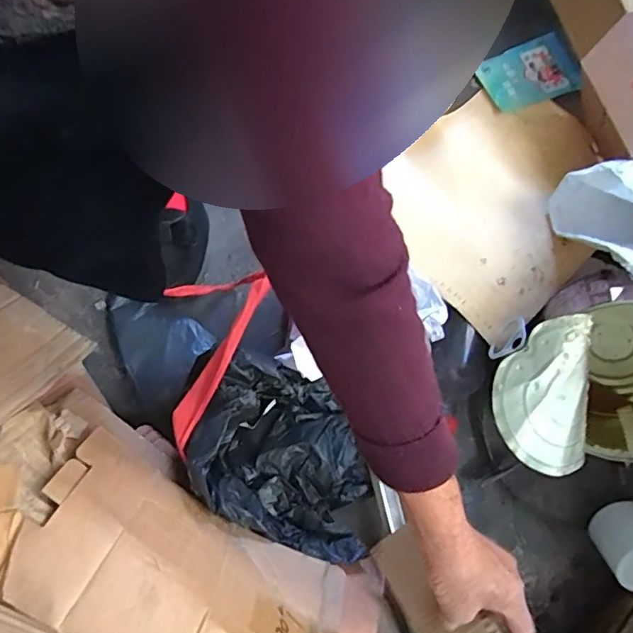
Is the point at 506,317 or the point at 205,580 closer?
the point at 205,580

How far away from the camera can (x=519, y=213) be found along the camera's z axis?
63.7 cm

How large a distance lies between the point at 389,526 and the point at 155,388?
29.5 centimetres

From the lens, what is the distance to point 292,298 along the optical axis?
1.051ft

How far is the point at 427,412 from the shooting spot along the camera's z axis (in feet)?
1.187

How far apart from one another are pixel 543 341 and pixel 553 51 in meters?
0.525

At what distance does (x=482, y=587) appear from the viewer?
0.413 meters

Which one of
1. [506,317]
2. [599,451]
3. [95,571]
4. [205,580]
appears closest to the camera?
[95,571]

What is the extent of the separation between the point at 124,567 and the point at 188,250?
0.360 metres

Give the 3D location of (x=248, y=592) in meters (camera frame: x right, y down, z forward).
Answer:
(-0.058, 0.236, 0.446)

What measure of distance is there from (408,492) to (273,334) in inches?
11.95

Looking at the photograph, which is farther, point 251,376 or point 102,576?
point 251,376

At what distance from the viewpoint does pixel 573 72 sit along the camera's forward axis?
2.390ft

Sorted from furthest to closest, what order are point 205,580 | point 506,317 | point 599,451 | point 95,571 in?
1. point 506,317
2. point 599,451
3. point 205,580
4. point 95,571

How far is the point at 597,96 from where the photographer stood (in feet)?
2.110

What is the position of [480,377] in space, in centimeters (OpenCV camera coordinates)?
(18.2, 6.7, 57.4)

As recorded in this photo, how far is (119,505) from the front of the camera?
1.401ft

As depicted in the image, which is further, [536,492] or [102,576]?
[536,492]

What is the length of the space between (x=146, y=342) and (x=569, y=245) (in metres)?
0.511

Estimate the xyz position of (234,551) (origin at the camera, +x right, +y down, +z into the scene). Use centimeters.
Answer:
(-7.5, 21.6, 48.0)

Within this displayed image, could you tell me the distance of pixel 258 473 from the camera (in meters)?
0.549

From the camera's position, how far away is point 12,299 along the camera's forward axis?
51.5 cm

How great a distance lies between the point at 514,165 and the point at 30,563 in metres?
0.682
